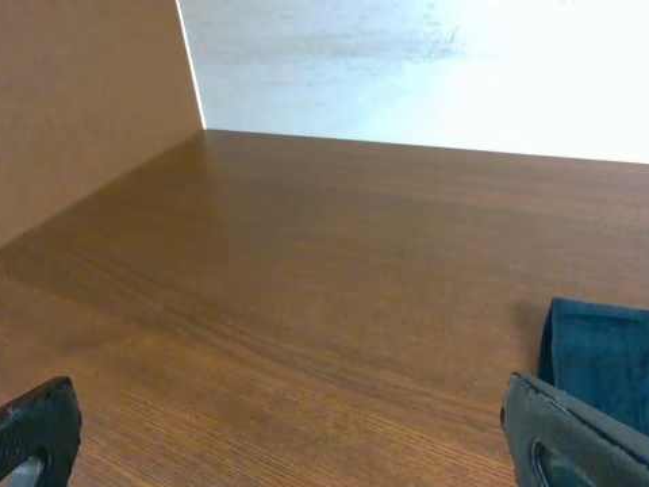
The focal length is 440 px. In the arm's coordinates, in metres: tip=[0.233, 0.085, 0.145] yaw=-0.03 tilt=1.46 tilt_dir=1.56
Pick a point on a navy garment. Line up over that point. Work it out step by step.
Navy garment: at (634, 360)
Going straight down, the gripper lands: below the image
Error right in the image ~ 0.199 m
Error up in the image ~ 0.130 m
Image right, in the arm's axes = (cos(yaw), sin(yaw)) = (cos(-0.03), sin(-0.03)) = (1.000, -0.030)
Image up, in the arm's axes = (-sin(yaw), cos(yaw)) = (0.030, 1.000)
Move = error right * image right + error up * image up = 0.199 * (1.000, -0.030) + 0.130 * (0.030, 1.000) = (0.203, 0.124) m
New position = tip + move = (0.233, 0.085) + (0.203, 0.124) = (0.436, 0.209) m
Distance to move = sqrt(0.203**2 + 0.124**2) = 0.238 m
Lined up before moving (within 0.02 m)? 0.238 >= 0.02, so no
